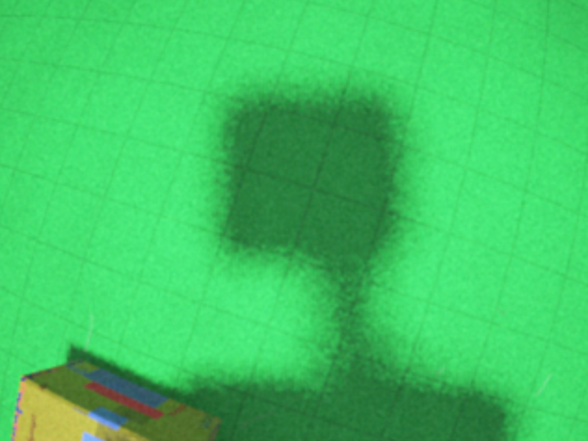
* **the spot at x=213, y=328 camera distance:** 117 millimeters.
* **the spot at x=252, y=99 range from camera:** 127 millimeters.
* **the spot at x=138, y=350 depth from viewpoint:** 118 millimeters.
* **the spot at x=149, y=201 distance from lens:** 124 millimeters.
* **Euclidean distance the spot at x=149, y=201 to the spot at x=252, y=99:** 43 millimeters.
